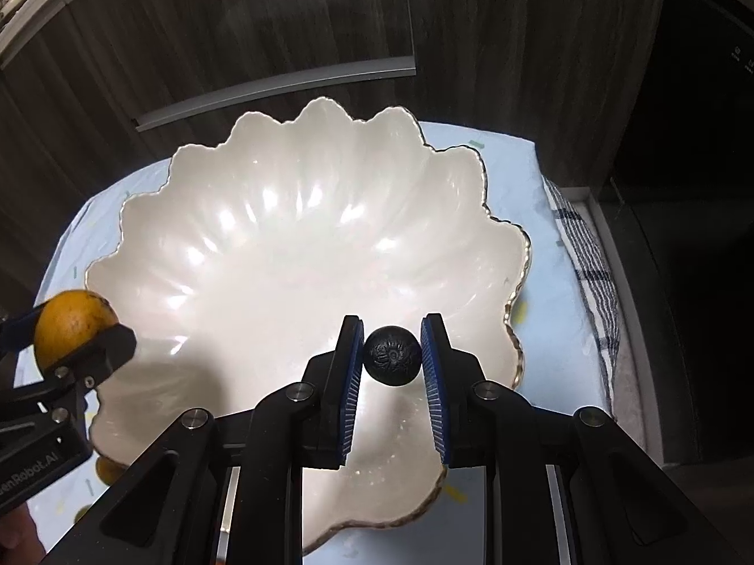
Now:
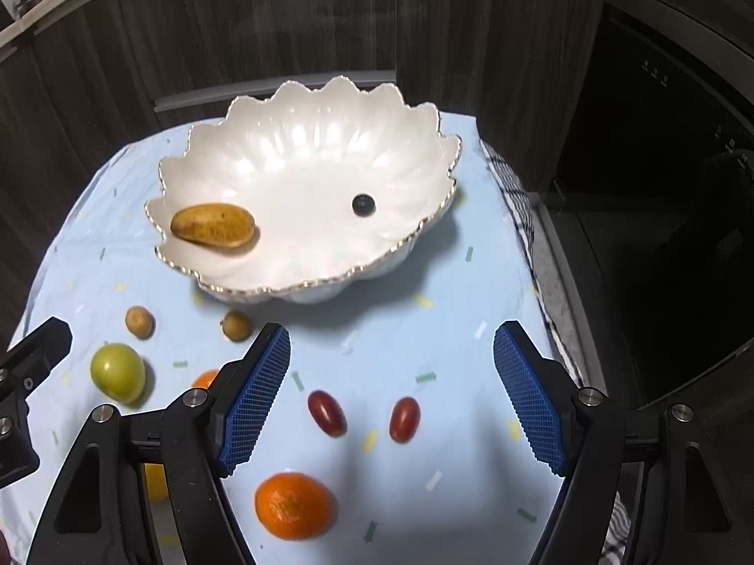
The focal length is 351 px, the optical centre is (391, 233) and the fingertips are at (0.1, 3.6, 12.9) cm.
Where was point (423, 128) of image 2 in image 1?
[456, 189]
